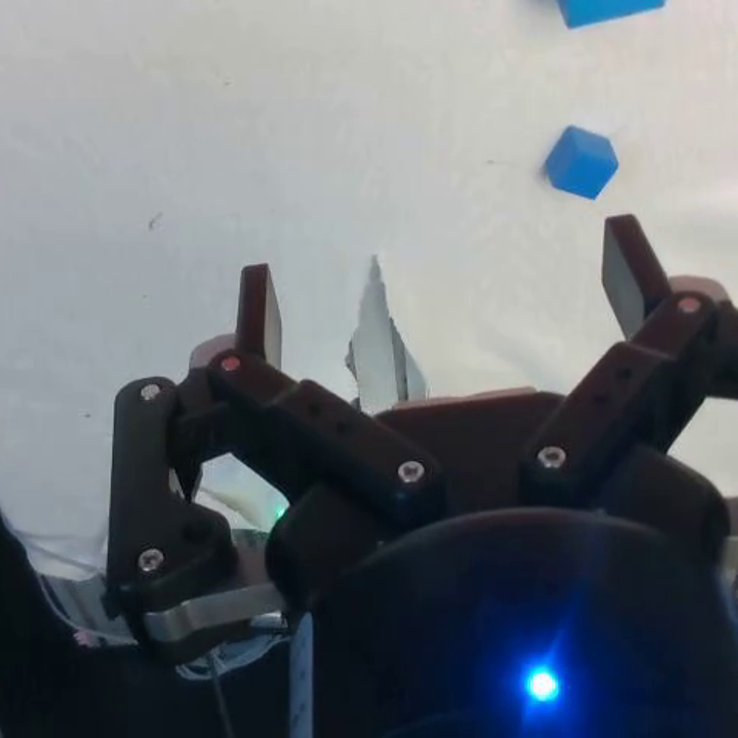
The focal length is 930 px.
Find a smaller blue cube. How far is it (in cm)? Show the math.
Pixel: (581, 165)
Edge pixels: (553, 147), (610, 179)
Size in pixels = sqrt((610 - 553)**2 + (179 - 147)**2) = 65 px
Actual size ~ 4.0 cm
Distance from the camera = focal length * actual size / size in pixels = 930 * 4.0 / 65 = 57.2 cm
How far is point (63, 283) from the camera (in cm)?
67.7
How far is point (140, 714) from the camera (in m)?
1.055
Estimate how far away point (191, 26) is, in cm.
53.8
